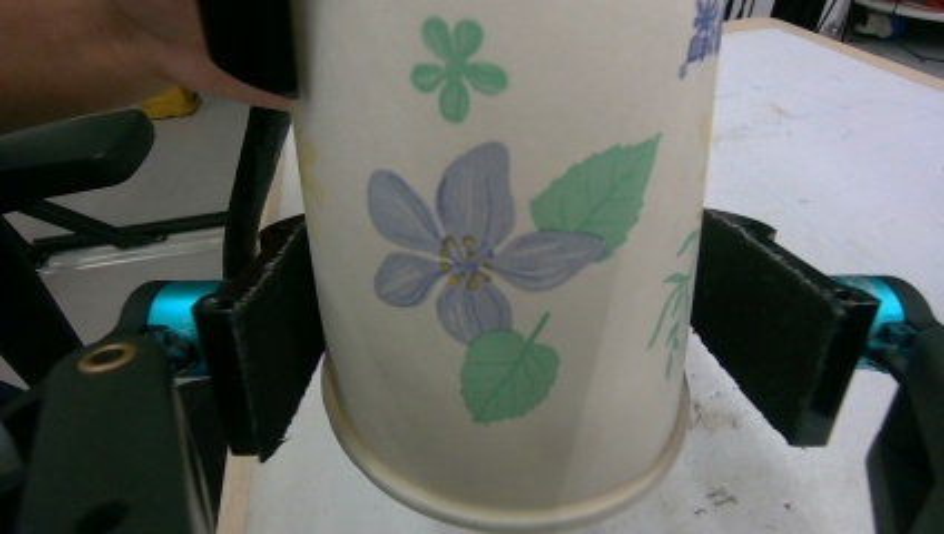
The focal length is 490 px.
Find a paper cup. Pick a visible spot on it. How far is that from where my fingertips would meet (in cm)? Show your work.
Where the fingertips would meet: pixel (509, 294), depth ≈ 11.2 cm
Paper cup: pixel (502, 119), depth ≈ 6.1 cm
Forward = object depth − fingertip depth = 6.1 − 11.2 = -5.1 cm
Right of the fingertips ≈ -0.5 cm
Down from the fingertips ≈ -2.5 cm
Distance = √(forward² + right² + down²) = √((-5.1)² + (-0.5)² + (-2.5)²) = 5.7 cm
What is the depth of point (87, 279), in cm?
127.9
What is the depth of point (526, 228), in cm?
6.6
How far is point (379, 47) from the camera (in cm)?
6.0
